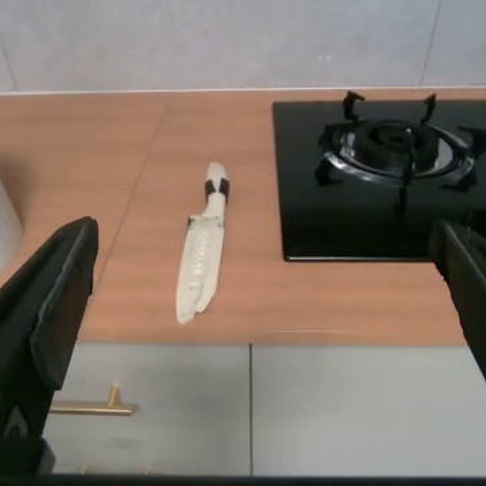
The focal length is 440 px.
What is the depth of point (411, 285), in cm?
46.3
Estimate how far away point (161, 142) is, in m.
0.692
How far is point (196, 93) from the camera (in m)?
0.842
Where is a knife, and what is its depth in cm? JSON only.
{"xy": [201, 246], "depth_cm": 48.6}
